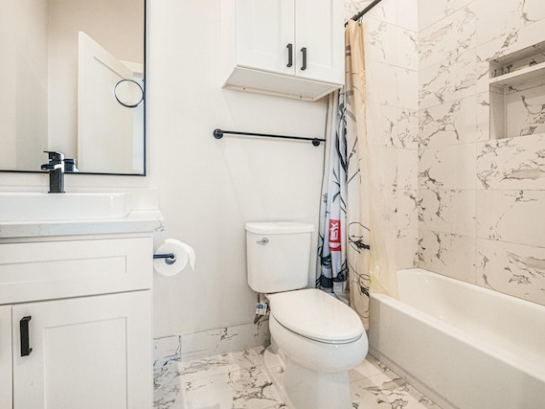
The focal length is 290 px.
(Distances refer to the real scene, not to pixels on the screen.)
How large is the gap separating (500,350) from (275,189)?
1.29 meters

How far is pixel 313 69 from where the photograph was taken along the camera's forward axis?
1537 millimetres

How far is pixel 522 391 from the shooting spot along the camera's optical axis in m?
1.03

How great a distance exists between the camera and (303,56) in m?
1.49

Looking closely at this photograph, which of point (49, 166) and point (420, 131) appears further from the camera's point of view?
point (420, 131)

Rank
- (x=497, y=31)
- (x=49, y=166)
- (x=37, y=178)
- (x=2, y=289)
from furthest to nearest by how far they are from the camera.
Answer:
(x=497, y=31) → (x=37, y=178) → (x=49, y=166) → (x=2, y=289)

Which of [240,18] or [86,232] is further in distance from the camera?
[240,18]

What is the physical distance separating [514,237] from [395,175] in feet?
2.53

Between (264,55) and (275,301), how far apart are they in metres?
1.20

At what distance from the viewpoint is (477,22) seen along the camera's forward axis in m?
1.76

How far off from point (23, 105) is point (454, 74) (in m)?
2.38

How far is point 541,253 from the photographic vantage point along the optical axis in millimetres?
1468

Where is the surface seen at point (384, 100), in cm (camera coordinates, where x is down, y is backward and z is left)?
(-72, -202, -78)

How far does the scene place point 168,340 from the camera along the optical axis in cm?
161

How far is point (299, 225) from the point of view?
1632 mm

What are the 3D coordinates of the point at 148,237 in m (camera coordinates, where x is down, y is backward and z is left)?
(0.11, -0.98, 0.41)

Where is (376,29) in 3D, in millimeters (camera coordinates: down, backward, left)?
(-1185, -1978, -707)

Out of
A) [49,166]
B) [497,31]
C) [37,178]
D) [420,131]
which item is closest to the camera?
[49,166]

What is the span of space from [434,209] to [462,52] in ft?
3.35

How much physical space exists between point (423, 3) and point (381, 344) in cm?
231

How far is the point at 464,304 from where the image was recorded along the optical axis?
70.9 inches

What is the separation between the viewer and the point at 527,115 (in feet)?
5.23

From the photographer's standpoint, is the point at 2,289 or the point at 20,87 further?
the point at 20,87
